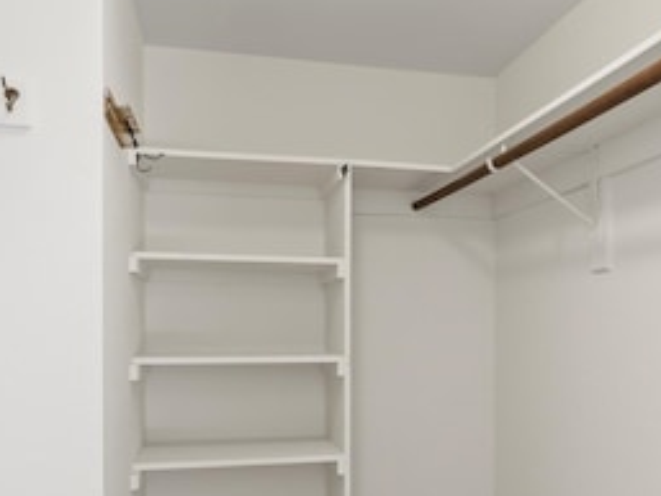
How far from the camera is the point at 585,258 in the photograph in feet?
8.35

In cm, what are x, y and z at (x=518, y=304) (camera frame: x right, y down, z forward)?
(81, 24, 313)

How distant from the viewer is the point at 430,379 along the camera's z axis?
10.9 ft

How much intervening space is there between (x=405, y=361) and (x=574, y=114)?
1.71 meters

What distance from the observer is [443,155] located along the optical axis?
3440 millimetres

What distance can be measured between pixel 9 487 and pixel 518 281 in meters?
2.06

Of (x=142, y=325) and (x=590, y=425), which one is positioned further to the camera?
(x=142, y=325)

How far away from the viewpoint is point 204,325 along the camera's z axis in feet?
10.4

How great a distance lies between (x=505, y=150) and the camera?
235 centimetres

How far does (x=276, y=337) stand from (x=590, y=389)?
136 centimetres

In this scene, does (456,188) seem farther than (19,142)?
Yes

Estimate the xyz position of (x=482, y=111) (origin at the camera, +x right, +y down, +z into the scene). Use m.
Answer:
(0.71, -0.61, 3.49)

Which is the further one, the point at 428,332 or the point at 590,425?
the point at 428,332

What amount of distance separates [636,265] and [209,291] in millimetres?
1738

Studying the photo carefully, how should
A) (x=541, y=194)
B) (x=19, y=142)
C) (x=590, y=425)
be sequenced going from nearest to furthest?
1. (x=19, y=142)
2. (x=590, y=425)
3. (x=541, y=194)

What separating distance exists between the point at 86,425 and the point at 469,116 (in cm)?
223

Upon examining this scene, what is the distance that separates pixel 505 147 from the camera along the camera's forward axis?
242 centimetres

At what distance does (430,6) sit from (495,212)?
1.03m

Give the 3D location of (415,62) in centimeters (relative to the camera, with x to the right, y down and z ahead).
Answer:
(38, -78, 333)

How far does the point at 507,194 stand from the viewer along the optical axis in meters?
3.26

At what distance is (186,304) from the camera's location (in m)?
3.18

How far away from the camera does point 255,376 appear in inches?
125

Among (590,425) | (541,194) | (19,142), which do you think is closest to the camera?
(19,142)
